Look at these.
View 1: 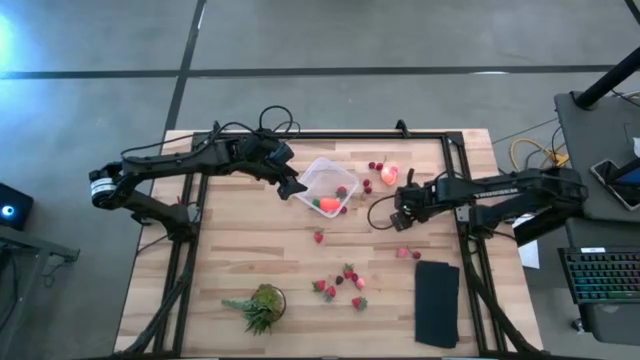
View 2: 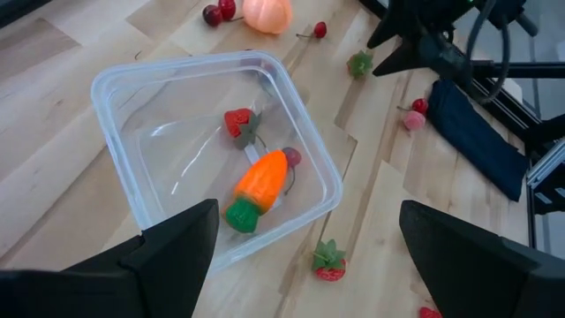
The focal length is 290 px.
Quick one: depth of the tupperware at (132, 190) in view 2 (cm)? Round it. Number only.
22
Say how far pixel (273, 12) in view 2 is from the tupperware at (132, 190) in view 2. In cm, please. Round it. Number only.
33
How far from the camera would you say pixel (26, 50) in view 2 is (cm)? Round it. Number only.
30
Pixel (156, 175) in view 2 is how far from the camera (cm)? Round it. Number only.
30
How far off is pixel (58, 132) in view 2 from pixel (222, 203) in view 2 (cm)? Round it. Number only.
18
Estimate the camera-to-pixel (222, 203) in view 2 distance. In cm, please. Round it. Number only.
31
